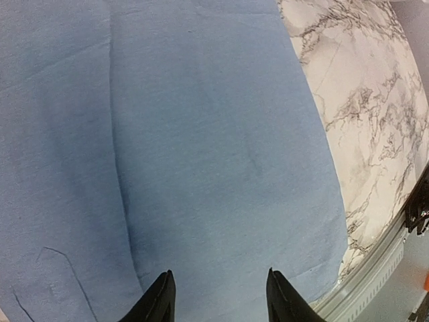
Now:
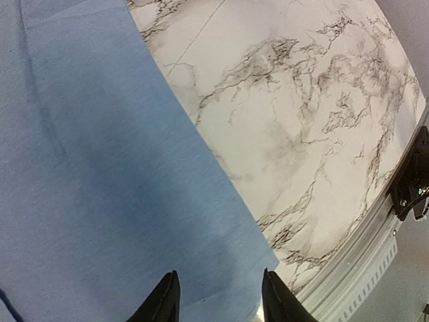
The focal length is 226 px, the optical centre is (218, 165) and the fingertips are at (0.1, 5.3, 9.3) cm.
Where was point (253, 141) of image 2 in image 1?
[347, 159]
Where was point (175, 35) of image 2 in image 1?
[313, 71]
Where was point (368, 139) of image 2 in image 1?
[399, 168]
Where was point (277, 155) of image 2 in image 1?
[357, 172]
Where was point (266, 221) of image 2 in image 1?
[346, 215]
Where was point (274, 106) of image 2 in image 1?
[359, 137]
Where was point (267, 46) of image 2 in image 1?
[358, 92]
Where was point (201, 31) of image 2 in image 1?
[327, 72]
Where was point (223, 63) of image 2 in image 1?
[338, 100]
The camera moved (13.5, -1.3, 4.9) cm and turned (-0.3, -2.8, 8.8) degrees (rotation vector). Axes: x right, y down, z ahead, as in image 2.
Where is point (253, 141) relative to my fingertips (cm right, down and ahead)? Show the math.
In image 1: (347, 159)
Lens distortion: too large to triangulate
Estimated depth ≈ 18.4 cm
Right of the camera = (x − centre x) × depth ÷ focal length = (253 − 218) × 18.4 ÷ 226 = 2.8 cm
Down from the camera = (y − centre y) × depth ÷ focal length = (141 − 165) × 18.4 ÷ 226 = -2.0 cm
Offset = (right, down, depth) − fingertips = (2.8, -2.0, 18.4) − (0.1, 5.3, 9.3) = (2.7, -7.3, 9.1) cm
Between the fingers? no
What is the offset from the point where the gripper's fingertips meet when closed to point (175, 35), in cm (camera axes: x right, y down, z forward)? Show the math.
In image 1: (313, 71)
Lens distortion: too large to triangulate
Estimated depth ≈ 16.6 cm
Right of the camera ≈ -3.6 cm
Down from the camera ≈ -10.8 cm
Offset = (right, down, depth) − fingertips = (-3.6, -10.8, 16.6) − (0.1, 5.3, 9.3) = (-3.7, -16.1, 7.3) cm
Between the fingers? no
